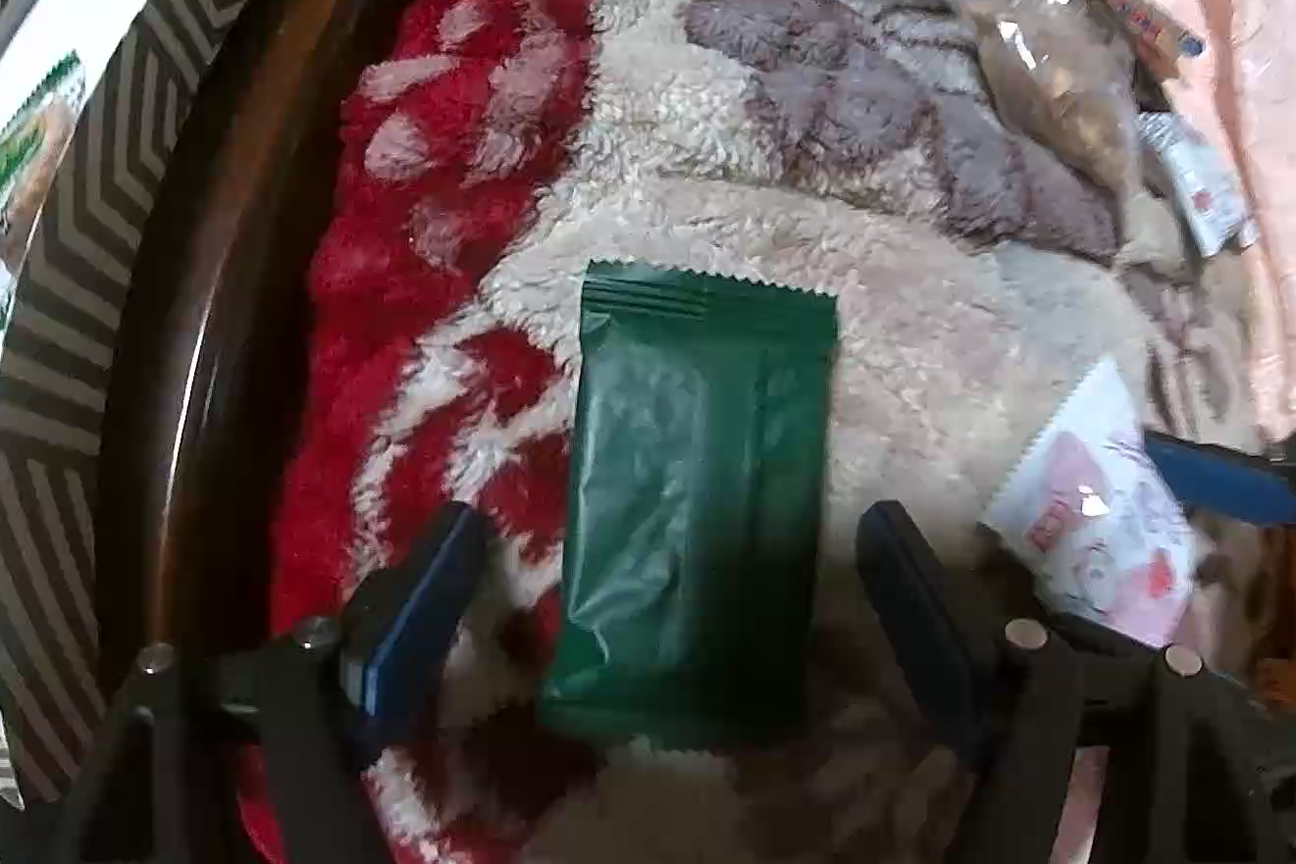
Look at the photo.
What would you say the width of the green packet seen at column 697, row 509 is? 4.9 centimeters
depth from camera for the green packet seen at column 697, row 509 10.9 centimeters
